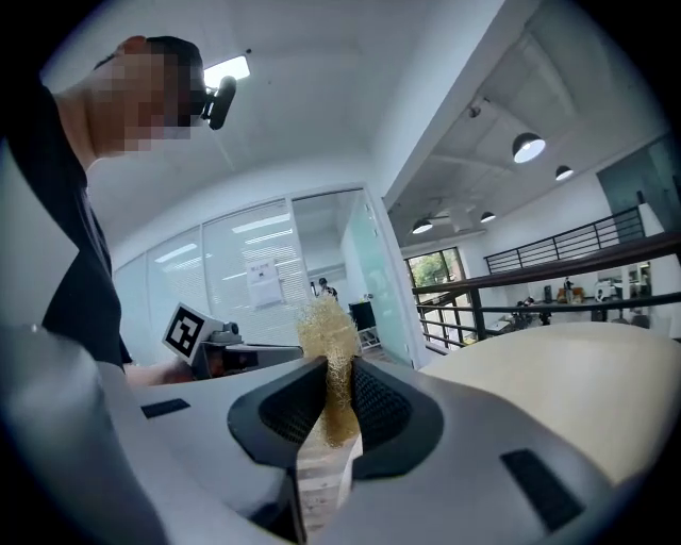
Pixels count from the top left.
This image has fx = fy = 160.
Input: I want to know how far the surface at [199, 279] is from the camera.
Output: 138.7 centimeters
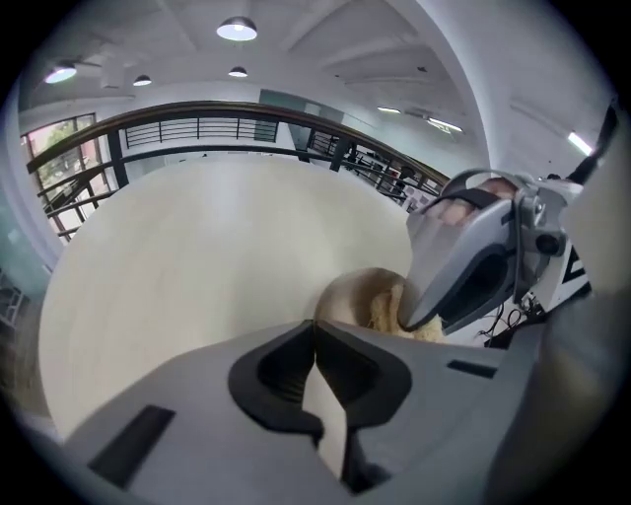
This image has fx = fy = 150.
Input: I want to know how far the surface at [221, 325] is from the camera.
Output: 12.8 centimeters
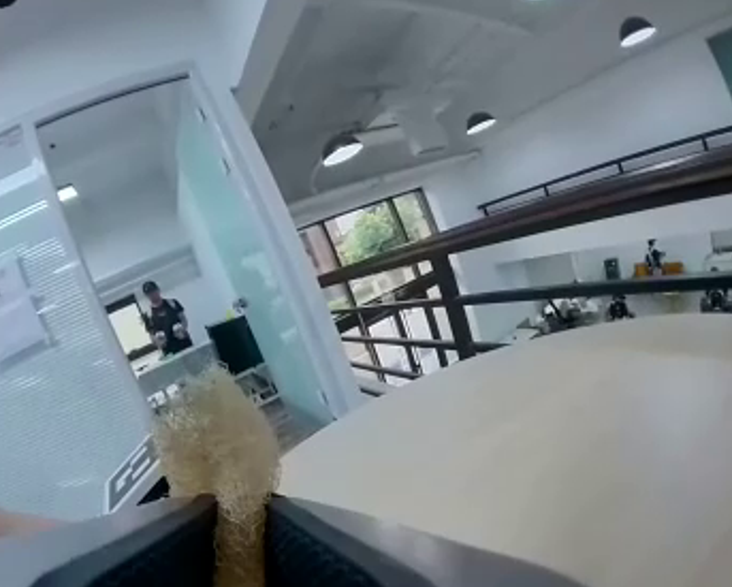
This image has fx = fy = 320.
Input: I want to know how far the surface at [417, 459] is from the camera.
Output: 42.9 centimeters
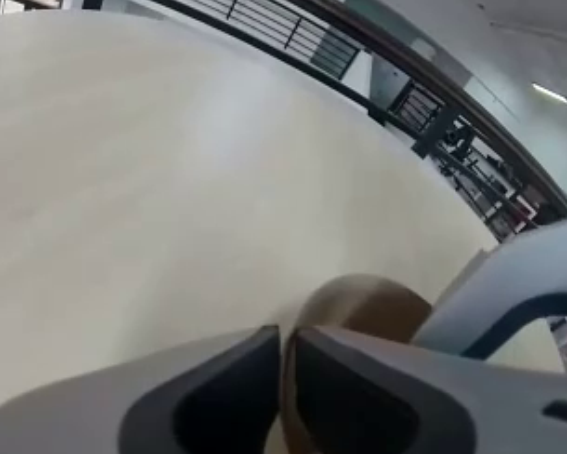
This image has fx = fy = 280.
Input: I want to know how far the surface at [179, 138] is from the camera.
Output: 24.0 centimeters
